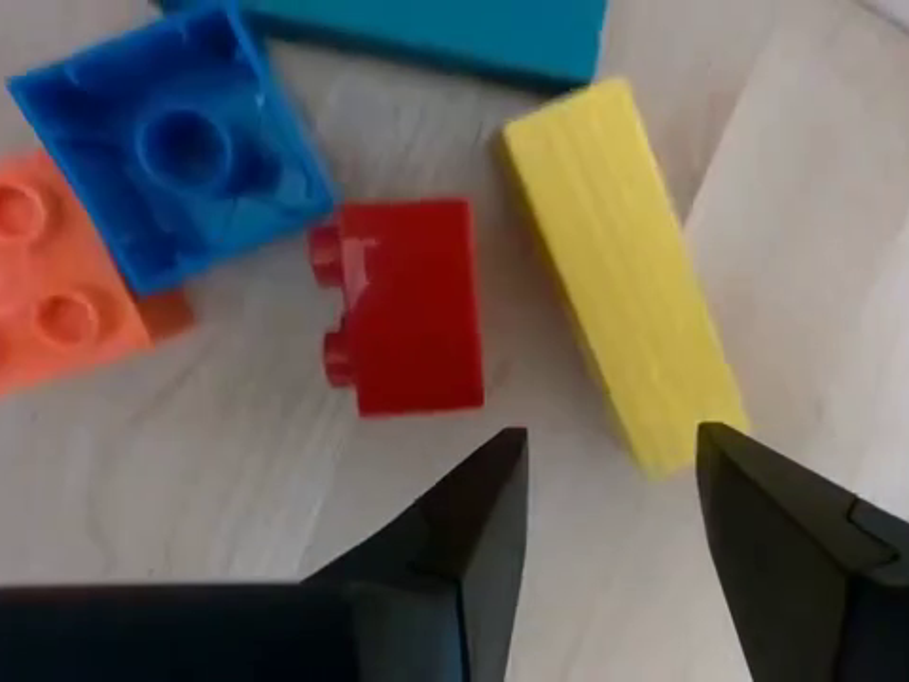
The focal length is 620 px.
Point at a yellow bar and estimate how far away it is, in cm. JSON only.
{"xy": [582, 158], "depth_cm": 10.5}
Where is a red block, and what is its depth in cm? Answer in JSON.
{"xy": [392, 252], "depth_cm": 8.7}
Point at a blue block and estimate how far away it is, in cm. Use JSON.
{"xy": [160, 112], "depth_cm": 8.5}
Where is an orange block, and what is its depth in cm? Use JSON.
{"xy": [42, 319], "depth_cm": 8.9}
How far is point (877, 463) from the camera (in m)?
0.14
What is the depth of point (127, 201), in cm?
8.8
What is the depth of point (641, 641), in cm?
14.4
